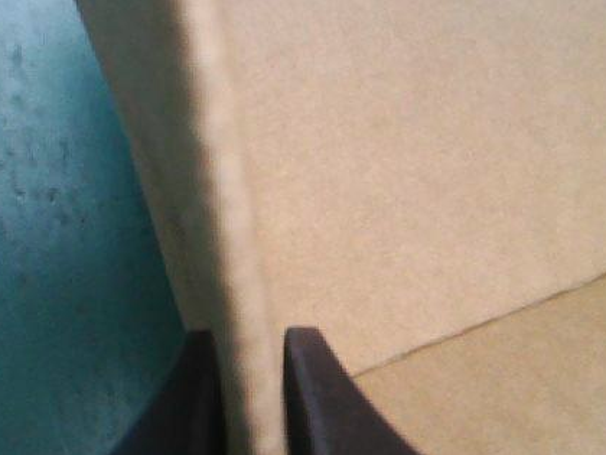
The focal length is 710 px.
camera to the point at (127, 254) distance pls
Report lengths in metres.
0.233 metres

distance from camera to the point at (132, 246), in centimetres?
23.3 centimetres

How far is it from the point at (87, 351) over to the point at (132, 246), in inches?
1.4 inches

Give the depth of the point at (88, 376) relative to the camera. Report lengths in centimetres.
22.7 centimetres

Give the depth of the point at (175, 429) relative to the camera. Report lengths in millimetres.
85 millimetres

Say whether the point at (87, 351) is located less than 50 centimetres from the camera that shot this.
Yep

